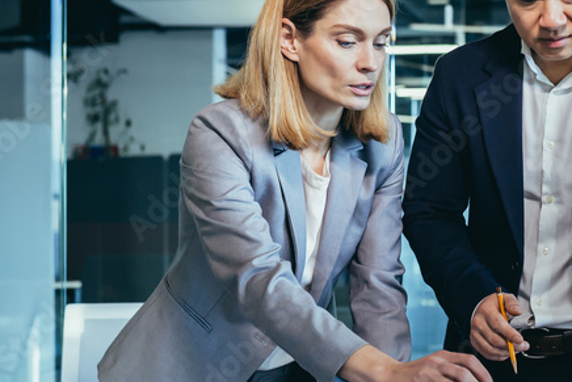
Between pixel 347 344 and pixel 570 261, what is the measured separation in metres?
0.50

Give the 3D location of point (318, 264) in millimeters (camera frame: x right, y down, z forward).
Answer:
(59, 133, 1817)

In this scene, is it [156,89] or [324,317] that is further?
[156,89]

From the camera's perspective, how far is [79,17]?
396cm

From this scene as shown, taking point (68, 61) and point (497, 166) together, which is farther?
point (68, 61)

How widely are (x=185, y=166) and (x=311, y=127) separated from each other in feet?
0.77

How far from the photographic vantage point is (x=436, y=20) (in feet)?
12.3

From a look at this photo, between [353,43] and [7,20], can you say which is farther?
[7,20]

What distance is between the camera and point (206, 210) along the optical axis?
5.65 feet

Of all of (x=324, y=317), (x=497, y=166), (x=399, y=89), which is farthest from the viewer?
(x=399, y=89)

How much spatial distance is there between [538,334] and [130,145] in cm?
238

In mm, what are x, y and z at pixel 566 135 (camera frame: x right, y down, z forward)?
(534, -105, 1885)

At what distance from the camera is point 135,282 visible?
3946 mm

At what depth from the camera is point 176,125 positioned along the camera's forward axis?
3.89 meters

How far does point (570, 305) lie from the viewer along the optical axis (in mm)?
1815

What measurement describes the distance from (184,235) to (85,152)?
2.14 m

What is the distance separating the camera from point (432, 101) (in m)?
2.02

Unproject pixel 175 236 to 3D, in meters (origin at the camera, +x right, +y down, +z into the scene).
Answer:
(-0.43, 0.18, 3.91)

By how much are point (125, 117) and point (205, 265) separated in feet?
7.17

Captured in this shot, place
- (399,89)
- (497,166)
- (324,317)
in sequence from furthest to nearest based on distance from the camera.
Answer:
1. (399,89)
2. (497,166)
3. (324,317)

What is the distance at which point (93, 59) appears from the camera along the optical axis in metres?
3.92

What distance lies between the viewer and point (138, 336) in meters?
1.84

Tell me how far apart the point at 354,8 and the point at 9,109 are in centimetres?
254
